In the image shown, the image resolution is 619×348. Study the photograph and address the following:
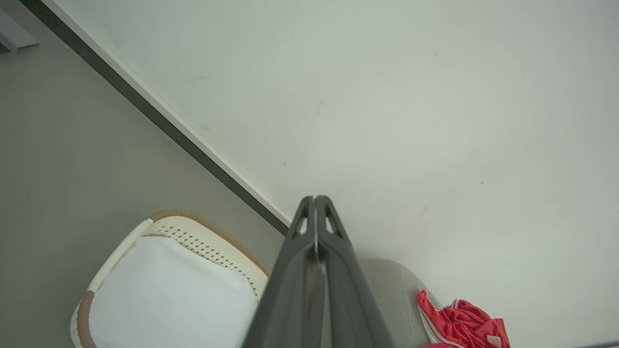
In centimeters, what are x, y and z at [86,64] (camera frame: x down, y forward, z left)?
(-27.5, 51.8, 51.5)

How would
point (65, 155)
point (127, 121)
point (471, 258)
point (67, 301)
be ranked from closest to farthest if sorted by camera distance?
point (67, 301), point (65, 155), point (127, 121), point (471, 258)

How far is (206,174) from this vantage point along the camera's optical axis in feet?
2.204

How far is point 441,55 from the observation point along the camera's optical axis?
448 millimetres

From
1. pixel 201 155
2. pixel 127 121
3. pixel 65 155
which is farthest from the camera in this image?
pixel 201 155

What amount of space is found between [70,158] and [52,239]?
0.158 meters

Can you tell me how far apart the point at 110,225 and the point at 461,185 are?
0.802 metres

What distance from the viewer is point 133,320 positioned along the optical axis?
1.134 feet

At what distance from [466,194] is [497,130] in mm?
189

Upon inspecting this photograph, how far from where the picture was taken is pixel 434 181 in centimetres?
62.3

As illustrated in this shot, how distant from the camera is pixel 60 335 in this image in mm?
313

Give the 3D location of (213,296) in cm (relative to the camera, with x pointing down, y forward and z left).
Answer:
(22.2, 45.7, 18.7)

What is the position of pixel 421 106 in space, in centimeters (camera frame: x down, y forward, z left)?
(-16.7, 50.9, -24.3)

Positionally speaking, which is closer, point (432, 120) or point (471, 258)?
point (432, 120)

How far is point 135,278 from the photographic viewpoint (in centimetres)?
37.1

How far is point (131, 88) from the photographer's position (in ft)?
1.803

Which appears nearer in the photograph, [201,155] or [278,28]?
[278,28]

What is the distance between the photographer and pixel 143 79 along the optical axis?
541mm

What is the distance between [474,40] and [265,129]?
0.464 m

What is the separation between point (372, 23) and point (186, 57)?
1.275 feet

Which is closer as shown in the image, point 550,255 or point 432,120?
point 432,120

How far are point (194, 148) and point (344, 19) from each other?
1.568 feet

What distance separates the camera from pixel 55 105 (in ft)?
1.435
